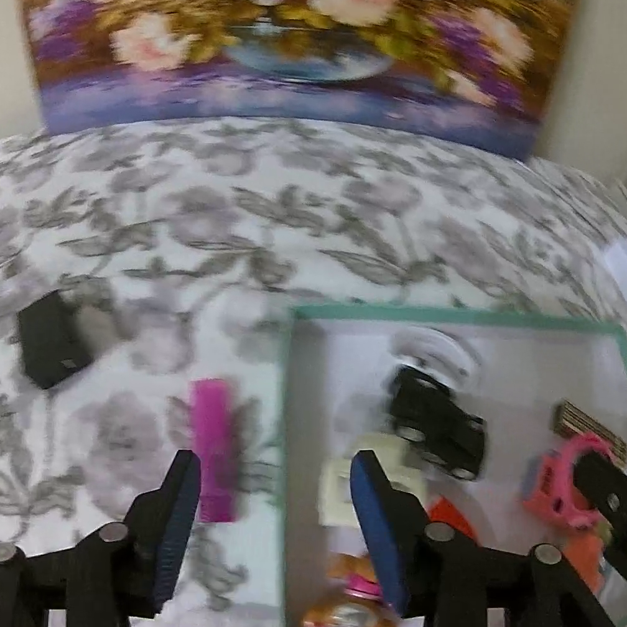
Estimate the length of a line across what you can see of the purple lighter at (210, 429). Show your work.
True size ≈ 8.0 cm
Edge pixels: (207, 379), (218, 522)
Size in pixels = √((218 − 207)² + (522 − 379)²) = 143 px
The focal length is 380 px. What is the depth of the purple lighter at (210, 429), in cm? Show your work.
Depth = focal length × true size / size in pixels = 380 × 8.0 / 143 = 21.3 cm
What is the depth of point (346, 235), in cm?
27.6
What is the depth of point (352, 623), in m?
0.141
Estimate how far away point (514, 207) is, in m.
0.307
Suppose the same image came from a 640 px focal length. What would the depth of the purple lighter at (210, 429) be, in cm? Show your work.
Depth = focal length × true size / size in pixels = 640 × 8.0 / 143 = 35.8 cm
